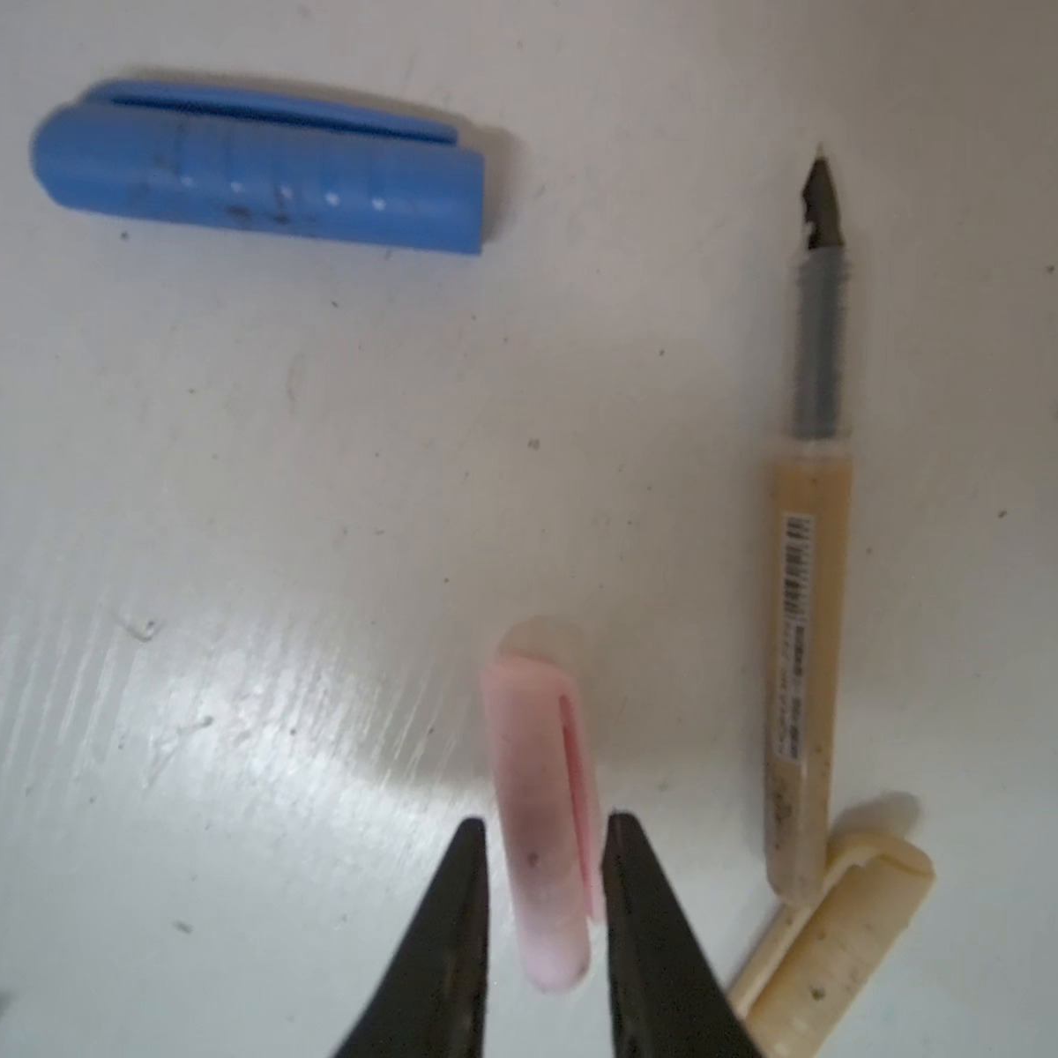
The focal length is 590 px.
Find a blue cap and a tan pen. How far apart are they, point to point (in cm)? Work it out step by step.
Blue cap: pixel (160, 152), depth ≈ 7.6 cm
Tan pen: pixel (812, 472), depth ≈ 9.5 cm
Gap in the image plane ≈ 10.0 cm
Depth gap = 9.5 - 7.6 = 1.9 cm
Total distance = √(gap in the image plane² + depth gap²) = √(10.0² + 1.9²) = 10.2 cm
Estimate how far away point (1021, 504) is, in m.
0.111
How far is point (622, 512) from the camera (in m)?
0.103
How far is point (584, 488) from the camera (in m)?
0.101
